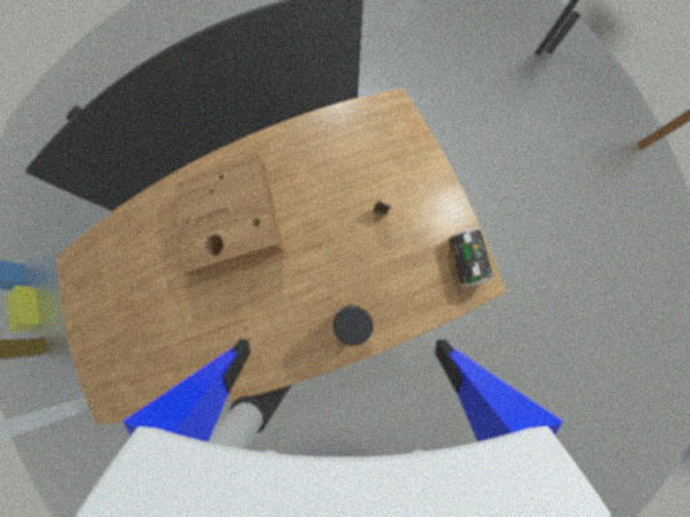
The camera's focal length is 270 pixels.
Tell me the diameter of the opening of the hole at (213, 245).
Approximately 4 cm
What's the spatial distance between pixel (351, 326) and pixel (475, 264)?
Approximately 27 cm
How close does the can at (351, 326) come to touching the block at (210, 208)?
Approximately 17 cm
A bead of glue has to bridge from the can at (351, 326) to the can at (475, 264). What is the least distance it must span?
Approximately 20 cm
